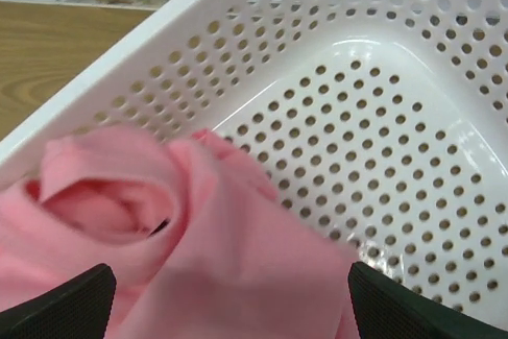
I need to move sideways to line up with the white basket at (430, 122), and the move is 12.1 cm right.
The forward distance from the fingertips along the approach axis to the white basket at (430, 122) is 12.6 cm.
